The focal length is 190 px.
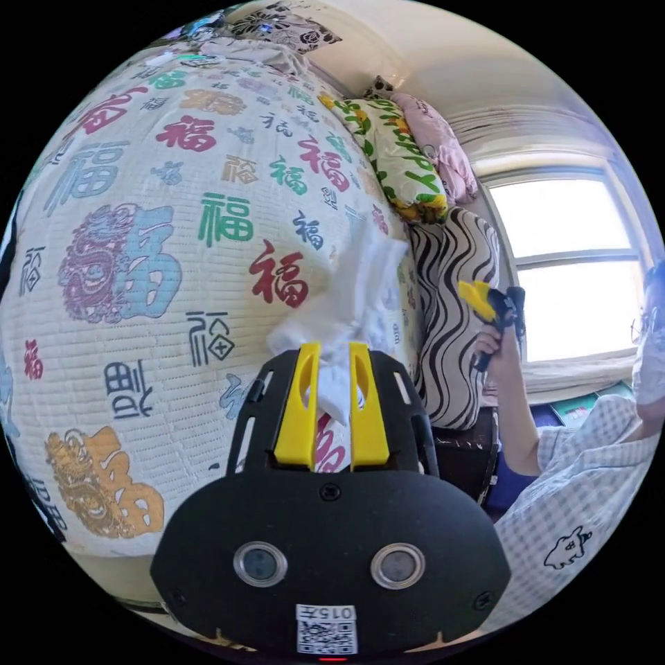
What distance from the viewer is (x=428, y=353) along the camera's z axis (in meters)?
0.784

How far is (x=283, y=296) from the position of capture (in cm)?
33.9

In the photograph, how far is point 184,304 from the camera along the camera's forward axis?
217 mm

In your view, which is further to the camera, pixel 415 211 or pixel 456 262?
pixel 415 211

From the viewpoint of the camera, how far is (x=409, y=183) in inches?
28.55

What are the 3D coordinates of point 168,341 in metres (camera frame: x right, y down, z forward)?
(-0.222, 0.001, 0.200)

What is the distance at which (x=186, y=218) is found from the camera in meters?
0.209

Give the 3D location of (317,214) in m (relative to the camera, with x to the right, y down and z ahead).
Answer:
(-0.047, -0.307, 0.417)

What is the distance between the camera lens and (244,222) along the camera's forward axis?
0.924ft

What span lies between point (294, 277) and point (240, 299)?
117 mm

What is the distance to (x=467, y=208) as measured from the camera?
994 millimetres

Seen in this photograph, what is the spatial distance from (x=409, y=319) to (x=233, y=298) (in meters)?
0.728

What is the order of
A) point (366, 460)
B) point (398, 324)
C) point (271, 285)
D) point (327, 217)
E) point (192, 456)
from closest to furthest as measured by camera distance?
point (366, 460), point (192, 456), point (271, 285), point (327, 217), point (398, 324)

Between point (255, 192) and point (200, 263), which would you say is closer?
point (200, 263)

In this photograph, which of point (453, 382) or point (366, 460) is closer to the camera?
point (366, 460)

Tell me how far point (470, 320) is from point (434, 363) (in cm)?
24.4

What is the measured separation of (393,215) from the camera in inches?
33.37

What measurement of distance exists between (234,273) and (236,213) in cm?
11.5

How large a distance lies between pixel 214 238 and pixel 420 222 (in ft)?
3.809

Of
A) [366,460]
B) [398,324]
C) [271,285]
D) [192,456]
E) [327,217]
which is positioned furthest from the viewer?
[398,324]

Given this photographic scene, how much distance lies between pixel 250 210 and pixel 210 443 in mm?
394

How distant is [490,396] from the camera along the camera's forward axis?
0.878m

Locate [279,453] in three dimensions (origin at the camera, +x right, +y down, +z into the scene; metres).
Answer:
(-0.021, 0.041, 0.062)
